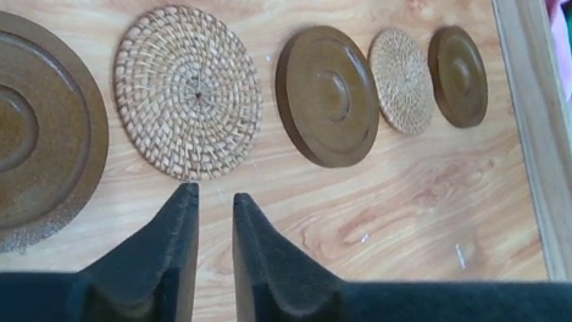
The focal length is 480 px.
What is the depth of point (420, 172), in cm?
44.2
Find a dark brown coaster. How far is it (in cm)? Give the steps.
Location: (456, 66)
Opposite edges: (448, 27), (469, 125)
Span in the image = sqrt((469 - 448)^2 + (125 - 27)^2) = 100 px
Physical span: about 10.5 cm
Depth = focal length * physical span / span in the image = 480 * 10.5 / 100 = 50.4 cm
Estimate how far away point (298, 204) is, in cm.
33.7
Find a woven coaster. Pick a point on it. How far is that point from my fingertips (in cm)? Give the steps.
Where the fingertips would meet: at (213, 197), depth: about 14.9 cm
Woven coaster: at (188, 94), depth: about 28.4 cm
Forward = object depth - fingertip depth = 28.4 - 14.9 = 13.5 cm
Right of the fingertips: about -1.6 cm
Down from the fingertips: about -4.5 cm
Distance = sqrt(forward^2 + right^2 + down^2) = sqrt(13.5^2 + (-1.6)^2 + (-4.5)^2) = 14.3 cm
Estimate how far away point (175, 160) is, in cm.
27.2
